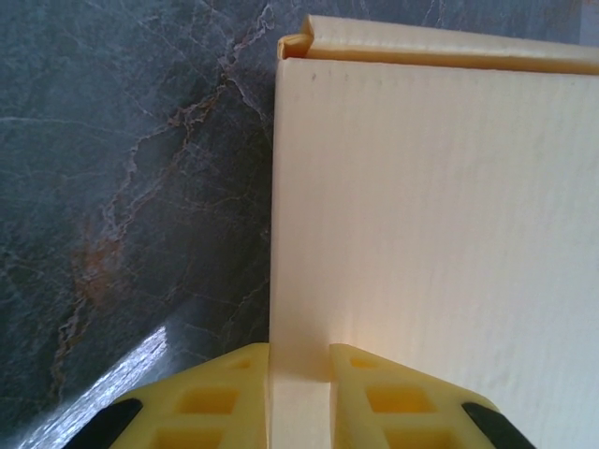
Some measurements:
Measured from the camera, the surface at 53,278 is 80 mm away.
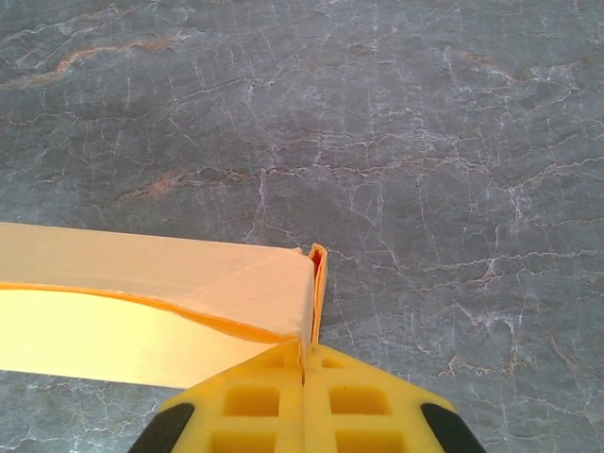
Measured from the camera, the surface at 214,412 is 61 mm away.
